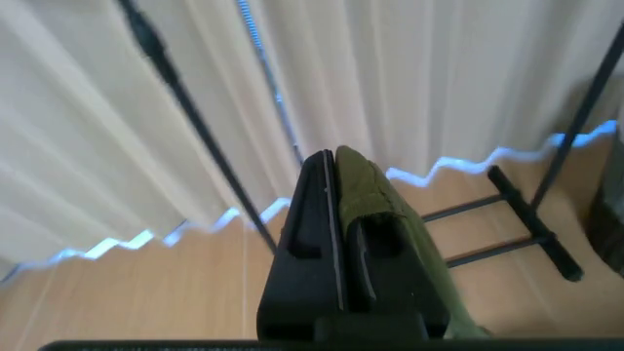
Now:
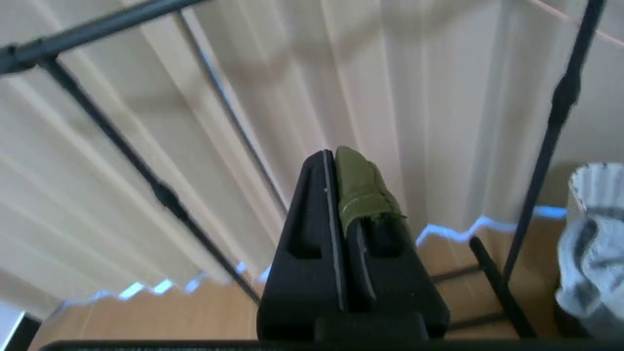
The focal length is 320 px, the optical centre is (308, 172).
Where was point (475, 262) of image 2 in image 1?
[496, 193]
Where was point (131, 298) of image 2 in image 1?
[101, 256]
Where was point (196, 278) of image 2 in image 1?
[179, 228]
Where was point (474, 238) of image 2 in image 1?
[493, 168]
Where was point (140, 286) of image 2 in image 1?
[113, 241]
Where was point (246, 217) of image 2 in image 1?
[239, 142]
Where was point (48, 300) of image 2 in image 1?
out of view
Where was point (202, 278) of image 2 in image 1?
[186, 227]
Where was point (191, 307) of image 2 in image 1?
[174, 260]
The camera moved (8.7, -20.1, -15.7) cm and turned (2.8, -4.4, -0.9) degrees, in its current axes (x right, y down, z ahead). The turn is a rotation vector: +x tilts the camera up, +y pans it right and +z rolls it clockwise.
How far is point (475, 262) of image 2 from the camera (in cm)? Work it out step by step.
Same point in image 1: (496, 193)
Lens distortion: small
With the camera's turn undone = (496, 193) rotated by (-2.8, 4.4, 0.9) degrees = (531, 214)
Shift in x = 531 − 475 = 56 px
Pixels from centre = 531 − 308 = 223 px
Depth = (focal length × move right − pixels from centre × move ahead) ÷ shift = (320 × 8.7 − 223 × (-15.7)) ÷ 56 = (2784 − (-3501.1)) ÷ 56 = 6285.1 ÷ 56 = 112.2 cm
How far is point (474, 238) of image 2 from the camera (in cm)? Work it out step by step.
Same point in image 1: (493, 168)
Lens distortion: small
With the camera's turn undone = (493, 168) rotated by (-2.8, 4.4, 0.9) degrees = (527, 187)
Shift in x = 527 − 474 = 53 px
Pixels from centre = 527 − 308 = 219 px
Depth = (focal length × move right − pixels from centre × move ahead) ÷ shift = (320 × 8.7 − 219 × (-15.7)) ÷ 53 = (2784 − (-3438.3)) ÷ 53 = 6222.3 ÷ 53 = 117.4 cm
